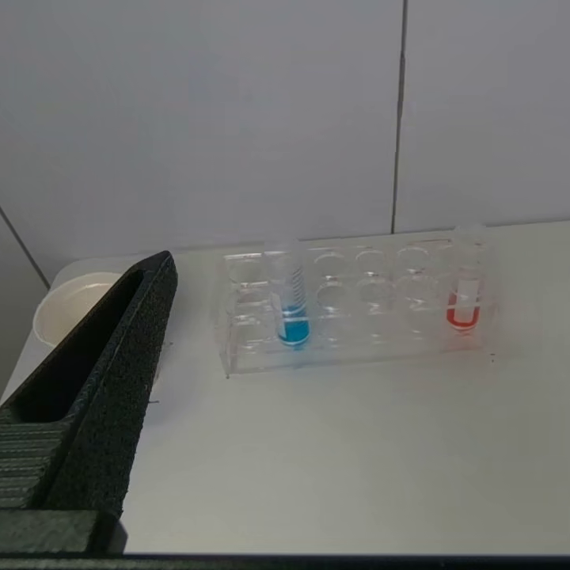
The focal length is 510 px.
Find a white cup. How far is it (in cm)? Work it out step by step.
Position in the image: (71, 299)
Opposite edges: (36, 337), (96, 272)
Size in pixels = sqrt((96 - 36)^2 + (337 - 272)^2) = 88 px
True size: about 7.0 cm
Distance from the camera = focal length * true size / size in pixels = 510 * 7.0 / 88 = 40.6 cm
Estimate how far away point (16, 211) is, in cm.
52.0
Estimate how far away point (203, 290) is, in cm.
55.5
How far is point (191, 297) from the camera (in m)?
0.548
